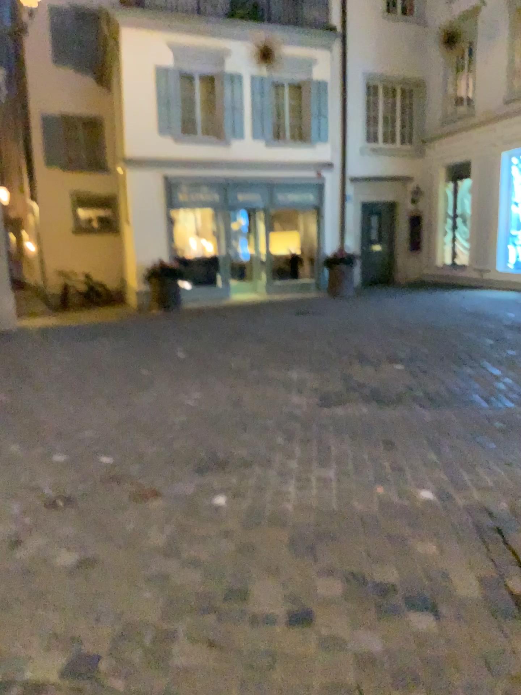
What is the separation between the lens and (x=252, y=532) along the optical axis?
2.55 metres

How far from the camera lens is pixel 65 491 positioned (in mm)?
3020

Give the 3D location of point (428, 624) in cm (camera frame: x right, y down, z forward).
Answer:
(57, 95, 195)

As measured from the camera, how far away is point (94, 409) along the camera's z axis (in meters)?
4.55

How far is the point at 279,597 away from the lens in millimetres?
2107

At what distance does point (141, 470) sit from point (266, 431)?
3.12ft

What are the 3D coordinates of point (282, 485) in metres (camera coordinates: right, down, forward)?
(0.12, 0.76, 3.02)

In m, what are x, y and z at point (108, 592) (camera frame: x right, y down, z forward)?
(-0.56, 0.94, 2.17)

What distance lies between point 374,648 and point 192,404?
9.74ft

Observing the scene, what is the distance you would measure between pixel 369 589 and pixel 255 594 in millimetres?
419

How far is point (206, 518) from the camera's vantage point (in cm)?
269

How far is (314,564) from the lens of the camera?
2.30m

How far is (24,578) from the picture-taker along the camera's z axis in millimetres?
2266

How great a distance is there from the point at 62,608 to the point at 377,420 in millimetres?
2547

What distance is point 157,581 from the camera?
2.23 meters

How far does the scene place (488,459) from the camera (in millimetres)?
3320

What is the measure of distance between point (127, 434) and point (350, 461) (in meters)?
1.54
